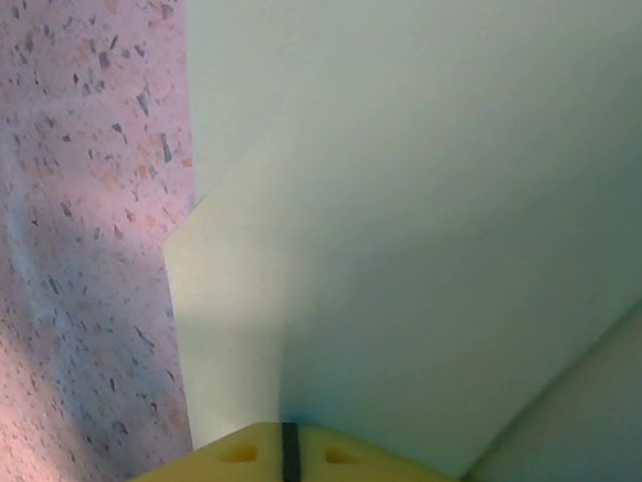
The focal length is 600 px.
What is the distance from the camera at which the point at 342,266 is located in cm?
7.7

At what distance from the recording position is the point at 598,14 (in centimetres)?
5.0

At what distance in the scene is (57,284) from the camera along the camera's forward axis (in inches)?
5.62

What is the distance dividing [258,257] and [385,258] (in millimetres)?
23

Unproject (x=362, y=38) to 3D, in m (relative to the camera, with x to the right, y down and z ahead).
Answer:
(0.004, -0.022, 0.065)

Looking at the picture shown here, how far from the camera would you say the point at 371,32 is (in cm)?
6.4

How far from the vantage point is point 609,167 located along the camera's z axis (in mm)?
52

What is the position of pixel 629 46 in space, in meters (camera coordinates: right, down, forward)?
(0.025, -0.016, 0.049)

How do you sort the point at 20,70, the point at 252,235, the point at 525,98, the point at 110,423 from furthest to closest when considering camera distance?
1. the point at 110,423
2. the point at 20,70
3. the point at 252,235
4. the point at 525,98

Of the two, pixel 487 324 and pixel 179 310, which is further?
pixel 179 310

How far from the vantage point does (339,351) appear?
0.082m

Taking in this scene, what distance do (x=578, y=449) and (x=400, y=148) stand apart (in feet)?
0.119

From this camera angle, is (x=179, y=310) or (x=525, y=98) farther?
(x=179, y=310)

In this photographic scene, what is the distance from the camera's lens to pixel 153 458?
0.442ft

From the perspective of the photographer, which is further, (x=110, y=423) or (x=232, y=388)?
(x=110, y=423)

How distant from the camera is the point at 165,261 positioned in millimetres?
105

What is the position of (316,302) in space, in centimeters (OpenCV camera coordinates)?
(-0.1, 0.8, 8.2)

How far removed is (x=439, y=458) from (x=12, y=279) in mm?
136

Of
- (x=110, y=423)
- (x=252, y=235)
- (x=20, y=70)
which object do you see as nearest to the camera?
(x=252, y=235)

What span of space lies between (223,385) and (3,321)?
0.113 metres

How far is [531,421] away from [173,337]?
0.226ft

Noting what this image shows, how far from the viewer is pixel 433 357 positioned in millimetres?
72
